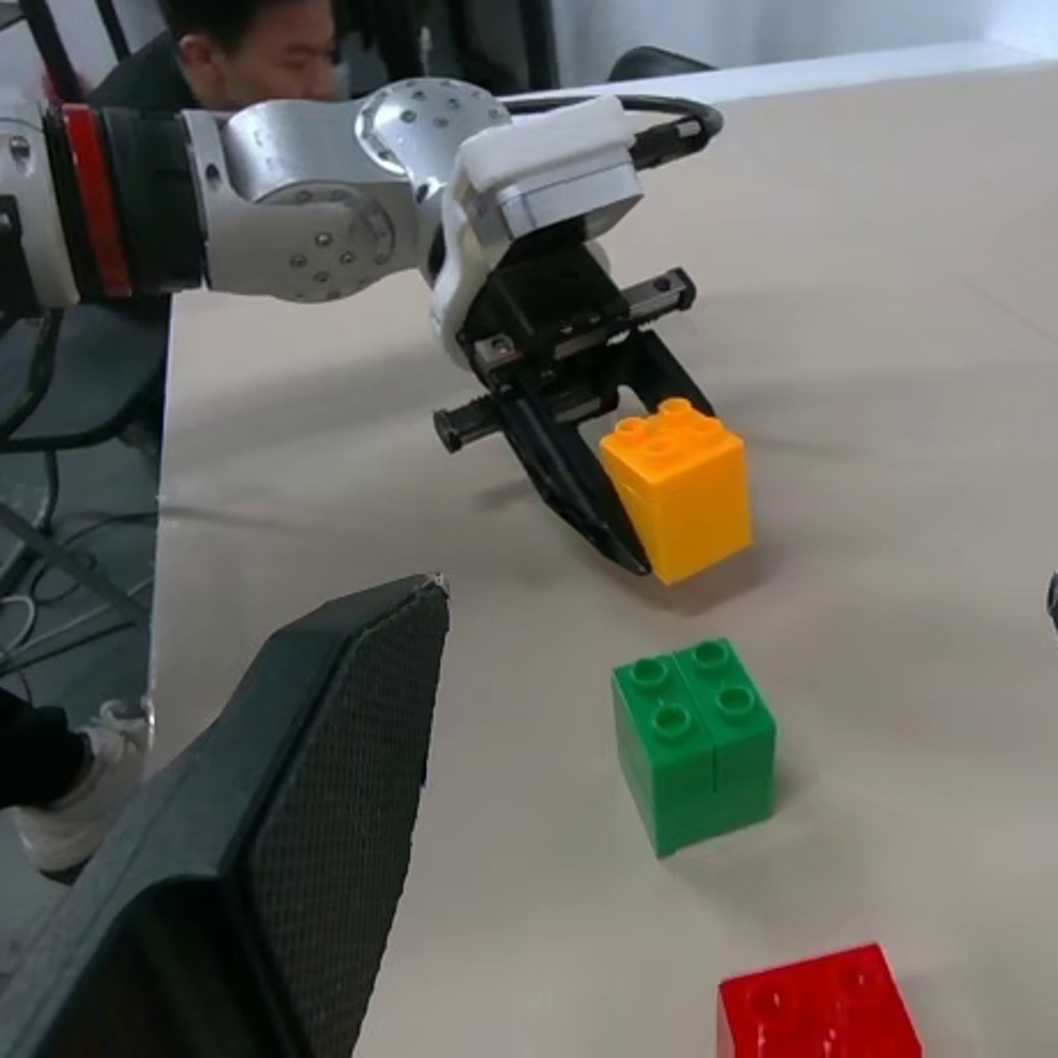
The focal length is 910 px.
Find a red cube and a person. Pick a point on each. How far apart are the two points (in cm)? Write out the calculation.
Red cube: at (821, 1013), depth ≈ 14.8 cm
Person: at (236, 10), depth ≈ 83.9 cm
Offset in the image plane ≈ 69.2 cm
Depth offset = 83.9 - 14.8 = 69.1 cm
Total distance = √(offset in the image plane² + depth offset²) = √(69.2² + 69.1²) = 97.8 cm
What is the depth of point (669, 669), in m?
0.213
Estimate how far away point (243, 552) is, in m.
0.309
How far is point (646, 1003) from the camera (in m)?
0.184
